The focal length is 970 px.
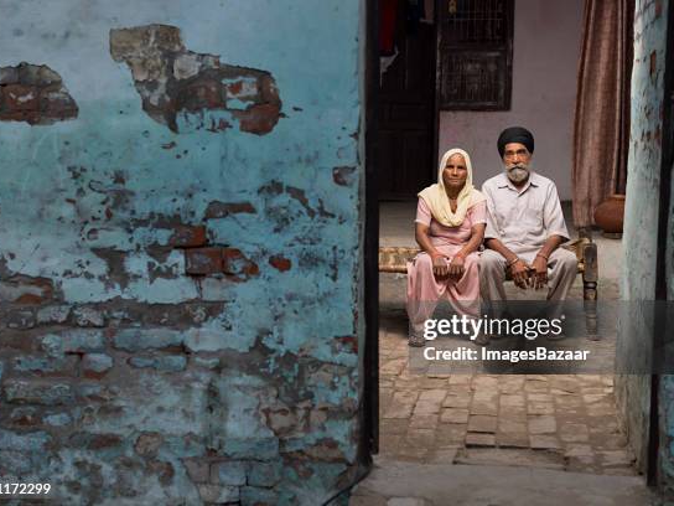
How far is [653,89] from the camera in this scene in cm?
365

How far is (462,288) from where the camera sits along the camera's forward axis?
6.00m

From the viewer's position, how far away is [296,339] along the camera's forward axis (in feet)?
11.6

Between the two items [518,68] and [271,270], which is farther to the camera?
[518,68]

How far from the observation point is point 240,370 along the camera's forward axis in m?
3.57

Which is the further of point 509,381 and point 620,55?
point 620,55

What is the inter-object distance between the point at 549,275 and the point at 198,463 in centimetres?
302

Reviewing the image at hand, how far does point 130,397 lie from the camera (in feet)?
11.9

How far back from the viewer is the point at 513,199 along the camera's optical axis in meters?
6.09

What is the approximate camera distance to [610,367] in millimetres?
5510

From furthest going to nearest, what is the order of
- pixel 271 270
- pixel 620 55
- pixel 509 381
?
pixel 620 55
pixel 509 381
pixel 271 270

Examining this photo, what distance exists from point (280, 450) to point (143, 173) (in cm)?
114

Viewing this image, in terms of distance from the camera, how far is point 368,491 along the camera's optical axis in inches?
141

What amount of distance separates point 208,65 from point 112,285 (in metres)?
0.89

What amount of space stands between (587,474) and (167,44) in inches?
88.9

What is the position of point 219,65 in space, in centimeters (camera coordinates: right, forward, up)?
(-42, 344, 67)

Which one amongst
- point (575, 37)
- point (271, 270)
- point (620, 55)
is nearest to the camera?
point (271, 270)

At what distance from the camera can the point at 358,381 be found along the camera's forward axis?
3.52 m

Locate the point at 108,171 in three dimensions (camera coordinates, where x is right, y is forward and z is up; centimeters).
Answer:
(-84, 357, 30)

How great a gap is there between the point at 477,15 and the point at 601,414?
6.86 metres

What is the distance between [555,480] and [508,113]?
25.3 feet

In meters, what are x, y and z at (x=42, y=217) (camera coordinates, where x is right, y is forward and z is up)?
(-1.10, 3.62, 0.13)

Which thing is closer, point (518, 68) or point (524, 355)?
point (524, 355)
